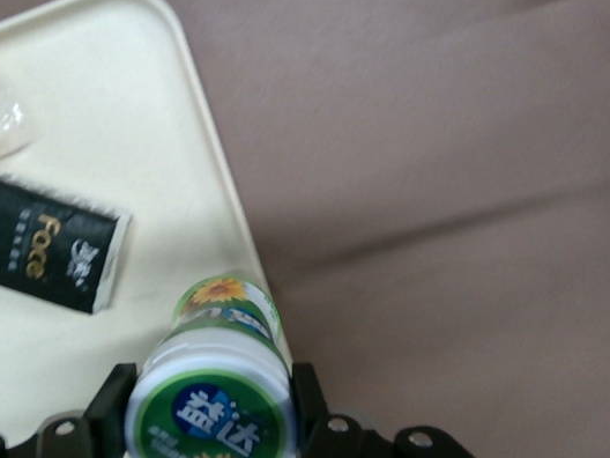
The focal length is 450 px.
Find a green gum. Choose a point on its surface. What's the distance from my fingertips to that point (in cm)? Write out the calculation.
Where the fingertips would meet: pixel (217, 380), depth ≈ 15.5 cm
Green gum: pixel (218, 383), depth ≈ 12.7 cm
Ahead = object depth - fingertip depth = 12.7 - 15.5 = -2.8 cm
Right of the fingertips ≈ 0.2 cm
Down from the fingertips ≈ -0.9 cm
Distance = √(ahead² + right² + down²) = √((-2.8)² + 0.2² + (-0.9)²) = 2.9 cm
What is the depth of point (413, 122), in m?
0.228
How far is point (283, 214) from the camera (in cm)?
24.0
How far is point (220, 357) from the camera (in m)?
0.127
